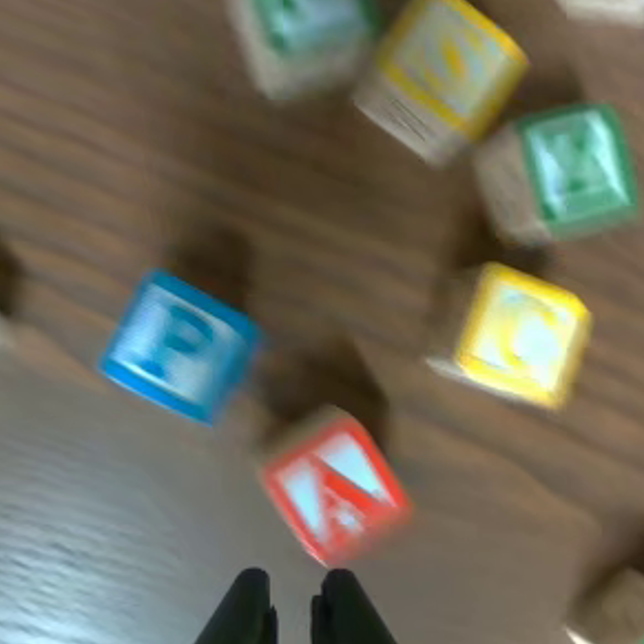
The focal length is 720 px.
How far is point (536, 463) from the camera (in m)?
0.228
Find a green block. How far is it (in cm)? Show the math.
Pixel: (572, 169)
Opposite edges: (478, 195), (628, 157)
Span in the image = √((628 - 478)² + (195 - 157)²) = 155 px
Actual span ≈ 4.3 cm
Distance = focal length · actual span / span in the image = 720 · 4.3 / 155 = 20.0 cm
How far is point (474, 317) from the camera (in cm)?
19.5
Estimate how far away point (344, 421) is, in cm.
19.1
